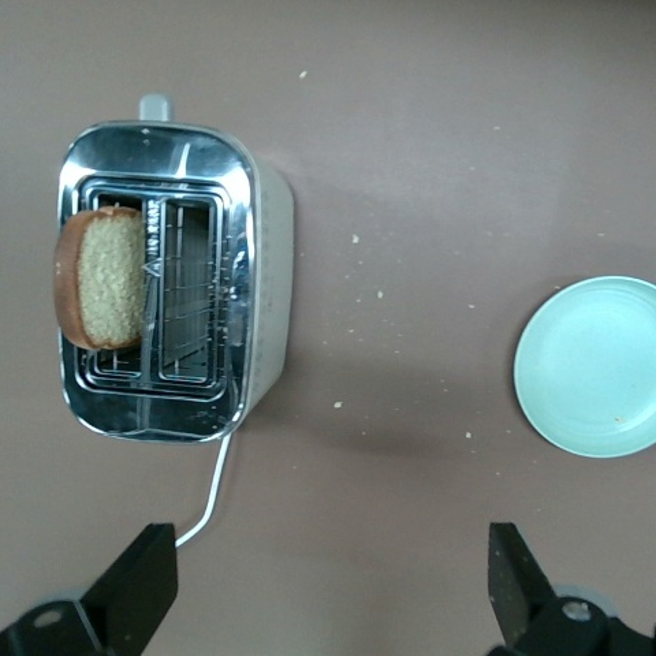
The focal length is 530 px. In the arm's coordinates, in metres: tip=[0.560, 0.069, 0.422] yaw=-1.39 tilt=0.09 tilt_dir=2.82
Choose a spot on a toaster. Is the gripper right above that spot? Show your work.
Toaster: pixel (261, 245)
Where the gripper would land: (375, 325)
Error right in the image ~ -0.081 m
Error up in the image ~ 0.089 m
Image right, in the arm's axes = (cos(yaw), sin(yaw)) = (cos(-1.39), sin(-1.39)) = (0.180, -0.984)
Image up, in the arm's axes = (-sin(yaw), cos(yaw)) = (0.984, 0.180)
Move = error right * image right + error up * image up = -0.081 * (0.180, -0.984) + 0.089 * (0.984, 0.180) = (0.073, 0.096) m
New position = tip + move = (0.560, 0.069) + (0.073, 0.096) = (0.633, 0.165) m
Length of the move = sqrt(0.073**2 + 0.096**2) = 0.121 m
Lined up (within 0.02 m)? 0.121 >= 0.02, so no
